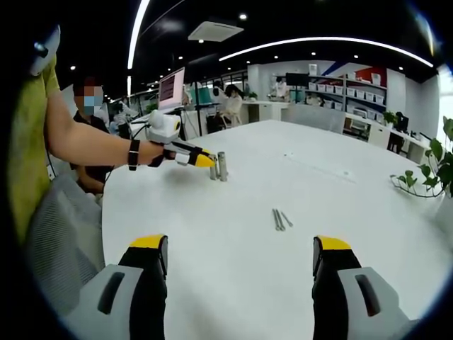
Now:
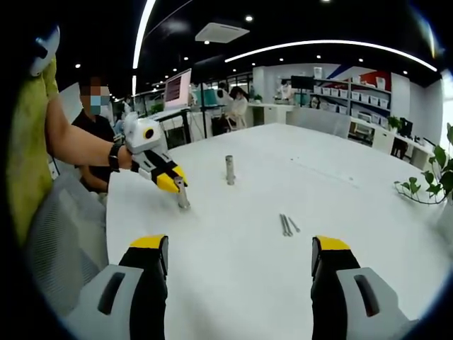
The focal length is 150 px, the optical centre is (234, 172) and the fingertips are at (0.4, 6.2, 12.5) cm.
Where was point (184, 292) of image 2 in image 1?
[183, 292]
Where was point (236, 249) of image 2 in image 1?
[229, 246]
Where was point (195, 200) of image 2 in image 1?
[188, 198]
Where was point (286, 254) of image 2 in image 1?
[279, 250]
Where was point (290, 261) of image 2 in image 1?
[284, 257]
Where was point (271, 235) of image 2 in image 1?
[265, 231]
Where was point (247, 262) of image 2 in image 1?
[240, 258]
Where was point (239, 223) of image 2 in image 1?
[232, 219]
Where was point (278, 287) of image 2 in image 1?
[273, 284]
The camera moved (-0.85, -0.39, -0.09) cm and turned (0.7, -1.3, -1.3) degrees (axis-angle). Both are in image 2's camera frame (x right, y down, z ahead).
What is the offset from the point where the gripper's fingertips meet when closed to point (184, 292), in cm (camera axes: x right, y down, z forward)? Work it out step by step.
Match in image 1: (183, 292)
Lens distortion: too large to triangulate
Depth by eye ~ 14.4 cm
Right of the camera ~ -6.7 cm
Down from the camera ~ 16.1 cm
From the fingertips = (right, down, depth) - fingertips = (-6.7, 16.1, 14.4) - (0.4, 6.2, 12.5) = (-7.1, 9.9, 1.9) cm
Would the fingertips close on that exact spot? no
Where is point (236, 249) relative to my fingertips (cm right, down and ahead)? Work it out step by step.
Match in image 1: (229, 246)
Lens distortion: small
With the camera's turn undone = (229, 246) rotated by (-0.7, 1.3, 1.3) degrees = (231, 248)
Shift in x = 231 - 236 = -5 px, too small to triangulate
Depth by eye ~ 21.3 cm
Right of the camera ~ 0.3 cm
Down from the camera ~ 12.1 cm
From the fingertips = (right, down, depth) - fingertips = (0.3, 12.1, 21.3) - (0.4, 6.2, 12.5) = (-0.1, 5.9, 8.8) cm
Would the fingertips close on that exact spot? no
